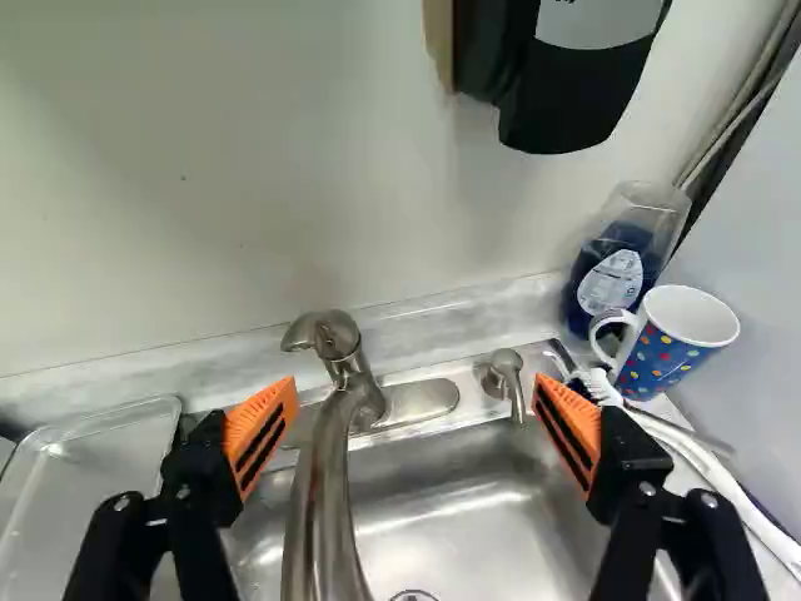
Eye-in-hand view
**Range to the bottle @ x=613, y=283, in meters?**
0.357 meters

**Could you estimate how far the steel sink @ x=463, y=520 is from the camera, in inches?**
19.1 inches

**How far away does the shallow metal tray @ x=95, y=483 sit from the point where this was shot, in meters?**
0.378 meters

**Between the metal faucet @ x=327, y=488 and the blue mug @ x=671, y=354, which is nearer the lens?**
The metal faucet

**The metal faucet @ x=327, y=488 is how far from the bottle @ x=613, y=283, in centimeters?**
37.2 centimeters

